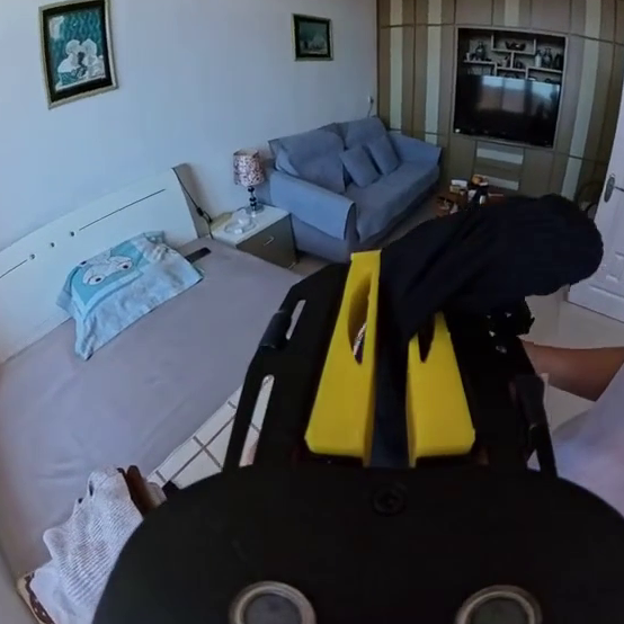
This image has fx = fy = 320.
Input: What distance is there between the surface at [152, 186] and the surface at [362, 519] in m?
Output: 2.22
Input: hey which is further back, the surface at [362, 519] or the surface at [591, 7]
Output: surface at [591, 7]
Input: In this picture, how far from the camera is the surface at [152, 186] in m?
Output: 1.83
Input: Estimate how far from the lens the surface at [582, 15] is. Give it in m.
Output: 1.26
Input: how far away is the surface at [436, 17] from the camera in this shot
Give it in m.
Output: 2.21
